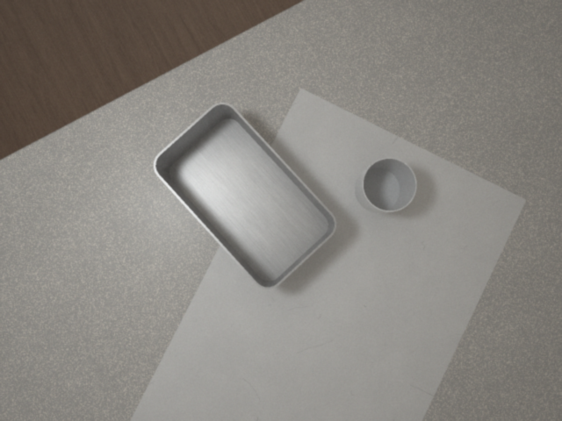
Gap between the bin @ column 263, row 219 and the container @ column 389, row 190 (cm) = 4
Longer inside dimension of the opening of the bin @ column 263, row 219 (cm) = 17
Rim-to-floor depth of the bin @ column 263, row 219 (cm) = 5
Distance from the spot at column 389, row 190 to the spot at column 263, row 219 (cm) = 14
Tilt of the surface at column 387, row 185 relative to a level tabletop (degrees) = 0
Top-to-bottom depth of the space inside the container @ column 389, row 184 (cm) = 5
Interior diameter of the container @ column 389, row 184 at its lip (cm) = 5
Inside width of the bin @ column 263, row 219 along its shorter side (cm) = 10
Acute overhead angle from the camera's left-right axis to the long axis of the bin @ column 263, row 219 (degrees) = 47
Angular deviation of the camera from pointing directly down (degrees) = 3
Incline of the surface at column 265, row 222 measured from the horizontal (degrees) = 0
